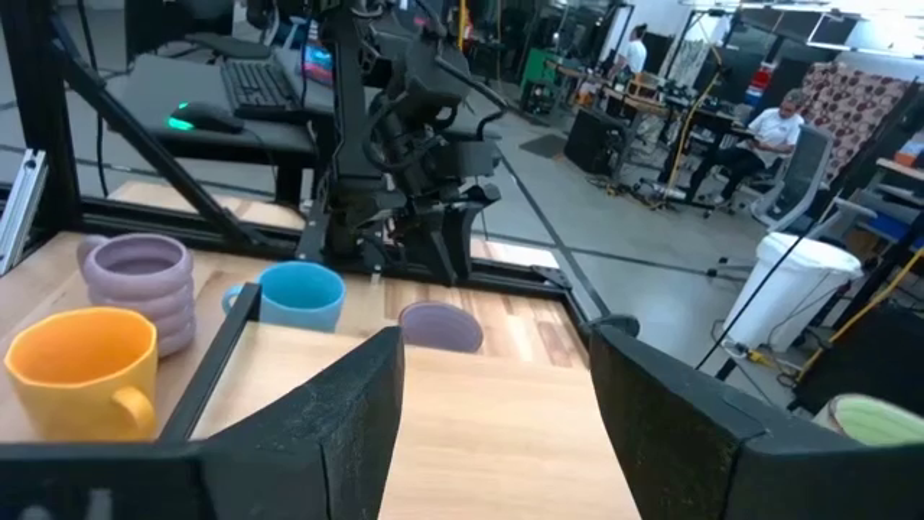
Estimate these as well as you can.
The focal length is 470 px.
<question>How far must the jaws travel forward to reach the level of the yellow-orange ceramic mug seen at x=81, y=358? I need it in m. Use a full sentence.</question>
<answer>Along where the gripper points, the separation between its tips and the yellow-orange ceramic mug seen at x=81, y=358 is 0.224 metres.</answer>
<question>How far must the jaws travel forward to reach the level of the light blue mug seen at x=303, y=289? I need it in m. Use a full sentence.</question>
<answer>Along where the gripper points, the separation between its tips and the light blue mug seen at x=303, y=289 is 0.369 metres.</answer>
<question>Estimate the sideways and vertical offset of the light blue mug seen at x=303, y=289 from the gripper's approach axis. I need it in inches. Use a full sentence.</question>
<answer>The in-plane displacement from the gripper axis to the light blue mug seen at x=303, y=289 amounts to 7.0 inches to the left and 5.9 inches down.</answer>
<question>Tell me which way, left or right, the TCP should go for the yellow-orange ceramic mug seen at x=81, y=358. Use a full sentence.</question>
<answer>For alignment with the yellow-orange ceramic mug seen at x=81, y=358, the direction of travel is left.</answer>
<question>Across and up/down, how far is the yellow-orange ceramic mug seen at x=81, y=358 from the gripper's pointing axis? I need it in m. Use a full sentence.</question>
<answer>The in-plane displacement from the gripper axis to the yellow-orange ceramic mug seen at x=81, y=358 amounts to 0.313 metres to the left and 0.147 metres down.</answer>
